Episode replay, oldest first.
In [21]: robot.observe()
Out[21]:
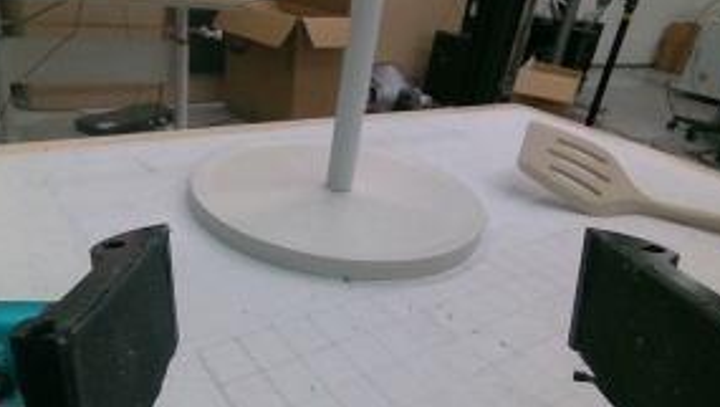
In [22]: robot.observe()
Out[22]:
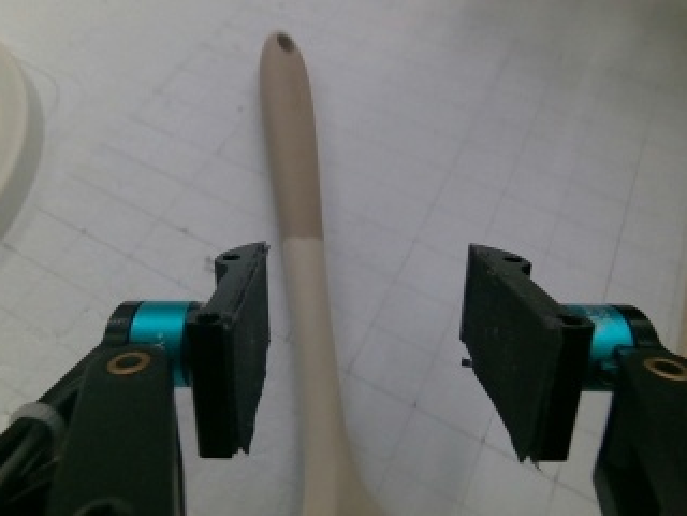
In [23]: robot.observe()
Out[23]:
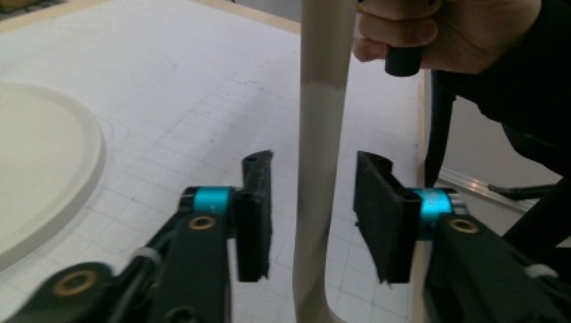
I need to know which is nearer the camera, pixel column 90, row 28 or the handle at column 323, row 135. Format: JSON {"value": "handle at column 323, row 135"}
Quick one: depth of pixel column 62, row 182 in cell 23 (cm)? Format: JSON {"value_cm": 21.0}
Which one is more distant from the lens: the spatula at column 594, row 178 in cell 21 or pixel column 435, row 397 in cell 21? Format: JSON {"value": "spatula at column 594, row 178 in cell 21"}
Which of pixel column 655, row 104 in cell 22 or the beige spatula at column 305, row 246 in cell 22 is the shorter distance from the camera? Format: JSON {"value": "beige spatula at column 305, row 246 in cell 22"}
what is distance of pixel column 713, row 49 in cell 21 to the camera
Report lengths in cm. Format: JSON {"value_cm": 372.1}
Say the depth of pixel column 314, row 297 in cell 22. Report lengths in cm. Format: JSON {"value_cm": 17.2}
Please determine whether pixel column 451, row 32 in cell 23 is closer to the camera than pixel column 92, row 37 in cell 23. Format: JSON {"value": true}
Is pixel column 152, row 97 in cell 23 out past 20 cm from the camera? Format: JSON {"value": true}
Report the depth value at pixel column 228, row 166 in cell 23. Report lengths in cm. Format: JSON {"value_cm": 26.2}
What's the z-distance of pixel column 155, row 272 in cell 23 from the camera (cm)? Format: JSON {"value_cm": 6.2}
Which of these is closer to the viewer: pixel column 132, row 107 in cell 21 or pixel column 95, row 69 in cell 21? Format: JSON {"value": "pixel column 95, row 69 in cell 21"}
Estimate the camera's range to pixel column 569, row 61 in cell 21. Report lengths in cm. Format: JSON {"value_cm": 372.7}
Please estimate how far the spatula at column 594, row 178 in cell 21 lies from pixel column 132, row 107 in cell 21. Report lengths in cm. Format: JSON {"value_cm": 230.0}
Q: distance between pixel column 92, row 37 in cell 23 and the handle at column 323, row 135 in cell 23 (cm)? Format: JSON {"value_cm": 42.4}
